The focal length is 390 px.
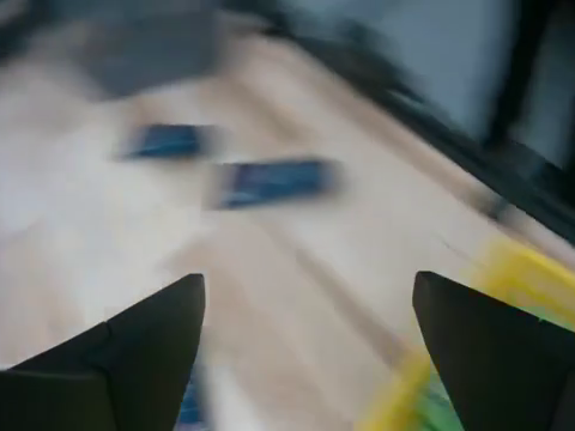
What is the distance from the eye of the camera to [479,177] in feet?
0.975

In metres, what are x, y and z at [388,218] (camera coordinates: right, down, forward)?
(0.078, 0.002, 0.301)

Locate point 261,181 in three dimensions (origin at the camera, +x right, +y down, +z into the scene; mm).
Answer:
(-22, -29, 326)

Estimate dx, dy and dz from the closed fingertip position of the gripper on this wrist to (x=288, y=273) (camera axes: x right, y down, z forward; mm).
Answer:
(-7, 25, 191)

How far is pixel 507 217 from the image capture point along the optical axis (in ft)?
0.910

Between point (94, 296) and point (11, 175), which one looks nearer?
point (94, 296)

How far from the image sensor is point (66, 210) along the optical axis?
39.0 cm

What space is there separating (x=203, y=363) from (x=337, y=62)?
0.301 metres

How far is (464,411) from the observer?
0.277 feet

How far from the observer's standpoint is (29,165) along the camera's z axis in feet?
1.433

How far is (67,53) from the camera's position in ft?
1.710

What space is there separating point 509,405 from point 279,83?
1.212 feet

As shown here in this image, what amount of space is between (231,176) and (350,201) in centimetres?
11.0

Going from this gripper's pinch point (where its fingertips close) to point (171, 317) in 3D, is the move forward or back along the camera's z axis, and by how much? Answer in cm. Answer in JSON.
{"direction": "back", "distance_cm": 3.1}

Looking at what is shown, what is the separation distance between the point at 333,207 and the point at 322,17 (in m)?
0.234

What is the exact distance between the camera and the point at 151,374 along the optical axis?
70mm

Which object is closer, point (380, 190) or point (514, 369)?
point (514, 369)

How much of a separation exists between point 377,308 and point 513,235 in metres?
0.107

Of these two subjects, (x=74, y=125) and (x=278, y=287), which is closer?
(x=278, y=287)

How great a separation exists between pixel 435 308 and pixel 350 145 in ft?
0.851

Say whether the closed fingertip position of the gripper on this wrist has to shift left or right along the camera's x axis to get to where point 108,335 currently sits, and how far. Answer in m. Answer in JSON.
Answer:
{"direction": "left", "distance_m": 0.039}

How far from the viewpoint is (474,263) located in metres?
0.270

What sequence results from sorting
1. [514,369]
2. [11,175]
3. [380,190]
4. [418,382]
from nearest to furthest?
[514,369], [418,382], [380,190], [11,175]

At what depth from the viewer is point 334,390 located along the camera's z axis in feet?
0.839

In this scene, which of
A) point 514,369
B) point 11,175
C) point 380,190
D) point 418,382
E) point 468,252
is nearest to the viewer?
point 514,369

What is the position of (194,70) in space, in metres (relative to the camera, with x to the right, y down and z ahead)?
(-0.103, -0.160, 0.426)

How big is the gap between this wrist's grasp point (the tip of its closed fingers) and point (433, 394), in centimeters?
16.5
